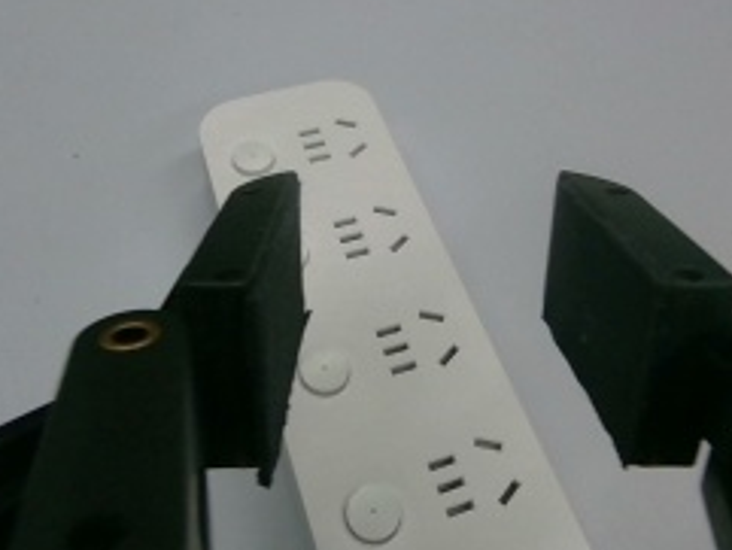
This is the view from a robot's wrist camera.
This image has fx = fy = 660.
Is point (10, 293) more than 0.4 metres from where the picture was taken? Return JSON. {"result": false}
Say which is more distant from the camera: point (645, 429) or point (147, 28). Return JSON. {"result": "point (147, 28)"}
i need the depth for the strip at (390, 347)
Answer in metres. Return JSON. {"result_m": 0.20}
